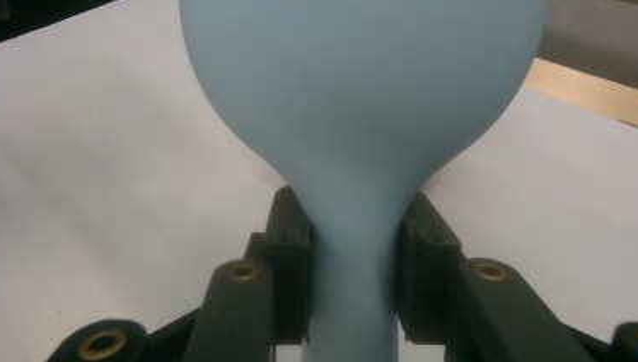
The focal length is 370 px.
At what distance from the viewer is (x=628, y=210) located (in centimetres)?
23.6

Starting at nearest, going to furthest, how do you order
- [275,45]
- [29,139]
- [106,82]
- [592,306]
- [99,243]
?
[275,45] < [592,306] < [99,243] < [29,139] < [106,82]

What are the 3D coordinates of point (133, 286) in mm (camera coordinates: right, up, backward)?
(-104, -59, -205)

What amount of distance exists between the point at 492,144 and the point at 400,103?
9.44 inches

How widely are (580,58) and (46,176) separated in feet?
6.498

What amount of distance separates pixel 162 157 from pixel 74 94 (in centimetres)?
13.2

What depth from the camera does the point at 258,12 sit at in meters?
0.061

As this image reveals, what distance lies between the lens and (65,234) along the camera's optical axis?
229 mm

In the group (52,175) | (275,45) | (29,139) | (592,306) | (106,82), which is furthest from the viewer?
(106,82)

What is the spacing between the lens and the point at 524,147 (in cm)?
27.6

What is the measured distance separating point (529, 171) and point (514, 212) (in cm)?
4.2

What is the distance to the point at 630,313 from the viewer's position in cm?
19.2

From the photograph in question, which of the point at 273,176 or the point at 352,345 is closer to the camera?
the point at 352,345

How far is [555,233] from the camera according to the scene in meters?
0.225

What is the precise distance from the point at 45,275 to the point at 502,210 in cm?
27.9

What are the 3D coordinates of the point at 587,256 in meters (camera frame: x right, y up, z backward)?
(0.155, -0.044, -0.214)

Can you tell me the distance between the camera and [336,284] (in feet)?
0.264

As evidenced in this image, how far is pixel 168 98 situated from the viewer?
0.324 metres

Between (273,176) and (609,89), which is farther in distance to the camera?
(609,89)

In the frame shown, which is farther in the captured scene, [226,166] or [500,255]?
[226,166]

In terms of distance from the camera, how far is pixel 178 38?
0.397 m

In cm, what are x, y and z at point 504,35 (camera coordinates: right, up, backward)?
(3.4, 2.7, -6.8)

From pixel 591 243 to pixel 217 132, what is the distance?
263 millimetres
